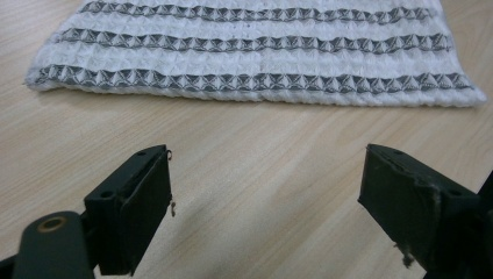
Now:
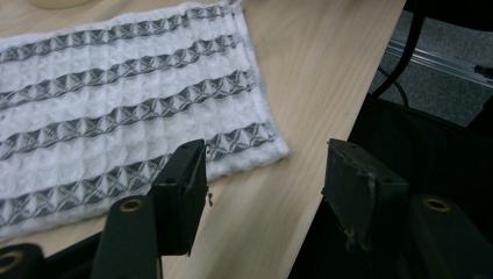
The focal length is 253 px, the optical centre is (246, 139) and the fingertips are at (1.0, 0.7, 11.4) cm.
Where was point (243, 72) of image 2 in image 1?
[444, 36]
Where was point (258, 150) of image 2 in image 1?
[460, 92]
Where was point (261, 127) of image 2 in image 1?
[462, 77]
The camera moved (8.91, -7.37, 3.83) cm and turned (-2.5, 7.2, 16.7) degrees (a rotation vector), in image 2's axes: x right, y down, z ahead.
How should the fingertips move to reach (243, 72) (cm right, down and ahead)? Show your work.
In image 1: (444, 36)
Lens distortion: small
Corrected for the turn = (444, 36) rotated by (2.5, -7.2, -16.7) degrees = (365, -14)
Disparity in x = 365 − 243 = 122 px
Pixels from centre = 365 − 246 = 119 px
Depth = (focal length × move right − pixels from centre × move ahead) ÷ disparity = (253 × 8.91 − 119 × 3.83) ÷ 122 = (2254.23 − 455.77) ÷ 122 = 1798.46 ÷ 122 = 14.7 cm
Right of the camera = (x − centre x) × depth ÷ focal length = (243 − 246) × 14.7 ÷ 253 = -0.2 cm
Down from the camera = (y − centre y) × depth ÷ focal length = (72 − 139) × 14.7 ÷ 253 = -3.9 cm
Offset = (right, down, depth) − fingertips = (-0.2, -3.9, 14.7) − (1.0, 0.7, 11.4) = (-1.2, -4.6, 3.3) cm
Between the fingers? no
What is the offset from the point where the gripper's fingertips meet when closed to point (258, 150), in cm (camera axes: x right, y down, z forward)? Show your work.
In image 1: (460, 92)
Lens distortion: small
Corrected for the turn = (460, 92) rotated by (2.5, -7.2, -16.7) degrees = (392, 34)
Disparity in x = 392 − 258 = 134 px
Pixels from centre = 392 − 246 = 146 px
Depth = (focal length × move right − pixels from centre × move ahead) ÷ disparity = (253 × 8.91 − 146 × 3.83) ÷ 134 = (2254.23 − 559.18) ÷ 134 = 1695.05 ÷ 134 = 12.6 cm
Right of the camera = (x − centre x) × depth ÷ focal length = (258 − 246) × 12.6 ÷ 253 = 0.6 cm
Down from the camera = (y − centre y) × depth ÷ focal length = (150 − 139) × 12.6 ÷ 253 = 0.5 cm
Offset = (right, down, depth) − fingertips = (0.6, 0.5, 12.6) − (1.0, 0.7, 11.4) = (-0.4, -0.2, 1.2) cm
Between the fingers? maybe
